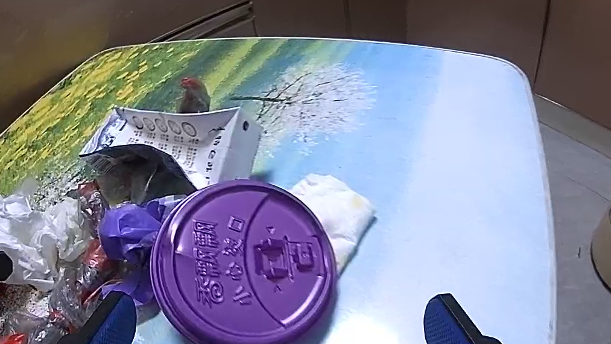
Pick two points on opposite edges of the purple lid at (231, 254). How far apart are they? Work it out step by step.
Physical size ~ 7.5 cm
Opposite edges: (186, 198), (297, 338)
Apparent size = sqrt((297 - 186)**2 + (338 - 198)**2) = 179 px
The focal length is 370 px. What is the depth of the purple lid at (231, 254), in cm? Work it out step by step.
Depth = focal length * physical size / apparent size = 370 * 7.5 / 179 = 15.5 cm
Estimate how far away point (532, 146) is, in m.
0.21
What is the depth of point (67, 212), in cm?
21.6
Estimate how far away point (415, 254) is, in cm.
18.0
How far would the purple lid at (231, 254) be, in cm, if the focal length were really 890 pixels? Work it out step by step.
Depth = focal length * physical size / apparent size = 890 * 7.5 / 179 = 37.3 cm
